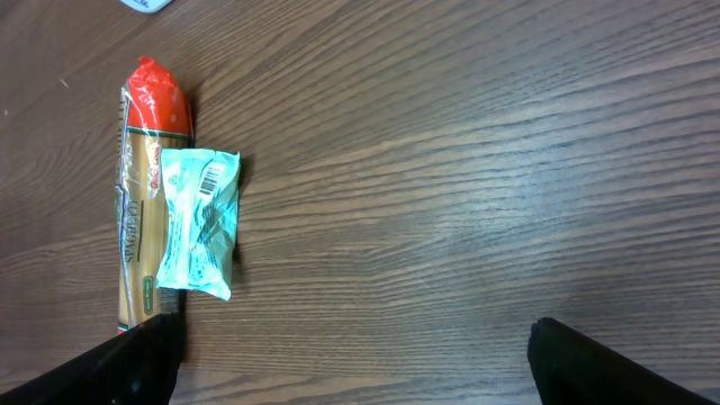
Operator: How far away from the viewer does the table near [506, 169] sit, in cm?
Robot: ~22.4 cm.
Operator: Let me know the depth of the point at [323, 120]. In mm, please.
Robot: ~287 mm.
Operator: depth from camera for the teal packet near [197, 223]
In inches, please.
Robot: ~11.8 in.
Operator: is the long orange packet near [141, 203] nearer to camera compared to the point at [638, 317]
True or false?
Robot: False.
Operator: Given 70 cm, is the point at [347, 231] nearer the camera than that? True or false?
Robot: True.
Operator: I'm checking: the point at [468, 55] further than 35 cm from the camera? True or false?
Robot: False.
